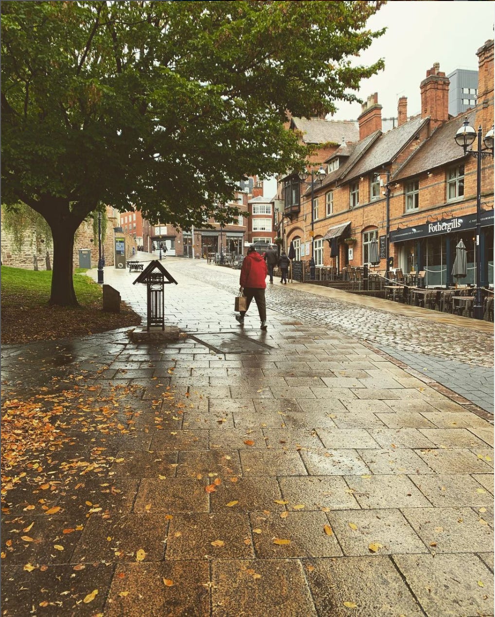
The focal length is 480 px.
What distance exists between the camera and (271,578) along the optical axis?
252cm

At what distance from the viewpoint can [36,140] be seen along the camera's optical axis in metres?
8.78

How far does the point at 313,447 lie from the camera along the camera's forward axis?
4262 mm

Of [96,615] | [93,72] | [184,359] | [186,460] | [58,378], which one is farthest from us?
[93,72]

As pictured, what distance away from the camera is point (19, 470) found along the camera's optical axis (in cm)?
377

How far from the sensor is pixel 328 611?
7.54 feet

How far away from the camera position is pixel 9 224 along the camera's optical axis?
24.6 meters

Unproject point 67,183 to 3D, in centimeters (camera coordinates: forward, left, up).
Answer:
(990, 371, 258)

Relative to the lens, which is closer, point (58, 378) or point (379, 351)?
point (58, 378)

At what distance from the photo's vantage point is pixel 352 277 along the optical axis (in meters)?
24.2

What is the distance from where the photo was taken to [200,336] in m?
9.69

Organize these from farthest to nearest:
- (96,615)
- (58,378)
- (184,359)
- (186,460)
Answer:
(184,359) → (58,378) → (186,460) → (96,615)

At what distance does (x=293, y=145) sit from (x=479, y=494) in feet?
32.0

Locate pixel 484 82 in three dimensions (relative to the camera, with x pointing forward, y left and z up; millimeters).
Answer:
(19547, -9660, 9224)

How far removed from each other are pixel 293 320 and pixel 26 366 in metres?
6.94

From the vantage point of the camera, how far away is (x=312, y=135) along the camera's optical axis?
3784cm

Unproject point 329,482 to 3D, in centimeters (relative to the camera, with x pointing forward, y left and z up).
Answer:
(362, -62, -131)

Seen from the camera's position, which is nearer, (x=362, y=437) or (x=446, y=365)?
(x=362, y=437)

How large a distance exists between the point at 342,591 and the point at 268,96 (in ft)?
33.2

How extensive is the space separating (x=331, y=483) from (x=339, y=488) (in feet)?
0.31

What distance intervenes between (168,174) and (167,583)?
9.91m

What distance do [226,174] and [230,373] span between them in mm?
6306

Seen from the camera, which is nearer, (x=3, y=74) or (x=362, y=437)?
(x=362, y=437)
